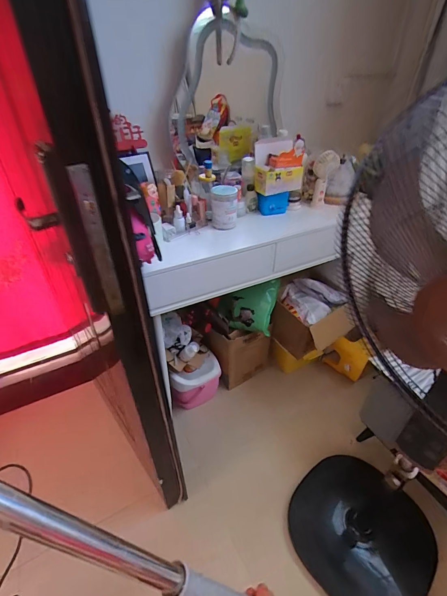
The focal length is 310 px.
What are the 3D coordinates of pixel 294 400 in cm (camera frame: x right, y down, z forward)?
(31.1, 44.9, 136.1)

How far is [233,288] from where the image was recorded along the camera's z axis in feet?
3.225

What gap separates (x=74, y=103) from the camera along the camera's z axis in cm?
45.6

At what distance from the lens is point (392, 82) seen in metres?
1.382

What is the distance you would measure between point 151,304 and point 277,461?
77.0 centimetres

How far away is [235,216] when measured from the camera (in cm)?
102.0

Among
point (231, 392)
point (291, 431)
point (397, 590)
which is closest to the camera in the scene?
point (397, 590)

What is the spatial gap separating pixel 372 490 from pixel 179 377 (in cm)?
74.3

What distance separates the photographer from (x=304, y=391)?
4.557ft

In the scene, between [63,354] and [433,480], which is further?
[63,354]

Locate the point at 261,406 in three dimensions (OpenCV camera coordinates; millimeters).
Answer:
(161, 466, 1339)

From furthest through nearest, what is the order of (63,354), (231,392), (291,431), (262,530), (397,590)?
1. (63,354)
2. (231,392)
3. (291,431)
4. (262,530)
5. (397,590)

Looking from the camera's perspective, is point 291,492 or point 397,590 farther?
point 291,492

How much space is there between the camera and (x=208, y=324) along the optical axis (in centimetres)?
119.1

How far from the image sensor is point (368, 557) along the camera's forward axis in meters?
0.923

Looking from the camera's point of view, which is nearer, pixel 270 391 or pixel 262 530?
pixel 262 530

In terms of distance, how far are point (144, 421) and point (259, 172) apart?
0.905 meters

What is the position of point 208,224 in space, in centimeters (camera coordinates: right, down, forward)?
(-4.9, -24.4, 103.2)

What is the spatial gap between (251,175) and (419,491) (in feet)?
3.654

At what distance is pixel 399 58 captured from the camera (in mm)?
1303

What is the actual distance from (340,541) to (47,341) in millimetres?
1458

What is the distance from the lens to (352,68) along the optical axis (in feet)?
4.129

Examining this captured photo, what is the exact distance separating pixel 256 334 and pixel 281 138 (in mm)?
705
